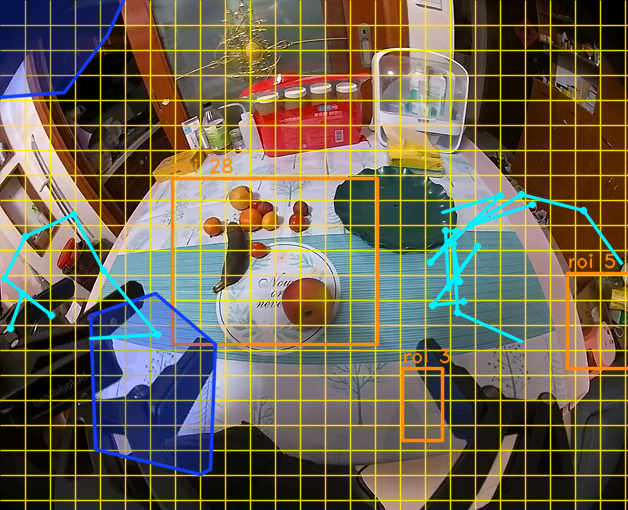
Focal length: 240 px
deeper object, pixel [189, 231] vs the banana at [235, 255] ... Pixel [189, 231].
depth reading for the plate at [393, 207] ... 442mm.
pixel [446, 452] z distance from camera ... 203mm.
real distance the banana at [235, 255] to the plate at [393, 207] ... 312mm.
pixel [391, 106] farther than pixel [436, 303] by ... 175mm.
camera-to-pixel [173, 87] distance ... 551mm.
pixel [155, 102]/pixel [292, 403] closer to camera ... Pixel [292, 403].
